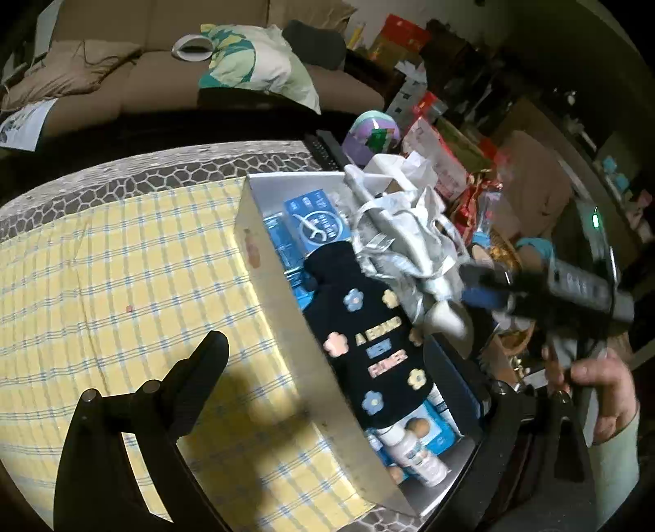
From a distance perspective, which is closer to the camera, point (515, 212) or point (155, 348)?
point (155, 348)

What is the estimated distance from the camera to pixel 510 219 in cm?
113.8

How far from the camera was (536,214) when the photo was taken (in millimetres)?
1139

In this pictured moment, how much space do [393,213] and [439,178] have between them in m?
0.266

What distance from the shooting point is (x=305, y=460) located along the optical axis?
8.71 inches

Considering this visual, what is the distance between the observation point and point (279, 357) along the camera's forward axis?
0.921 feet

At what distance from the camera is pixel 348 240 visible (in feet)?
0.902

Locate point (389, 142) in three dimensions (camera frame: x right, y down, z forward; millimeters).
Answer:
(156, -296, 552)

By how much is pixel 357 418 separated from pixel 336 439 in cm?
6.5

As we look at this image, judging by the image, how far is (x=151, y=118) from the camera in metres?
0.588

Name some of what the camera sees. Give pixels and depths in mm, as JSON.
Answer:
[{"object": "open box", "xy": [282, 327], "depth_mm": 256}, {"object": "checked tablecloth", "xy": [123, 261], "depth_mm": 253}]

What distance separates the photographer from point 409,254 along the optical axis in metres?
0.279

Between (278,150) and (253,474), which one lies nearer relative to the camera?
(253,474)

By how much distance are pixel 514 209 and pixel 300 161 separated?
144.2cm

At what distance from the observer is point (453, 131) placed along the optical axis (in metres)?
0.474

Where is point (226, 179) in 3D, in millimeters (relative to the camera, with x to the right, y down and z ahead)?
(-173, -148, 398)

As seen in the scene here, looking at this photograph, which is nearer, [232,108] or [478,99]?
[232,108]

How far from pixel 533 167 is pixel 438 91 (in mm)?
1273
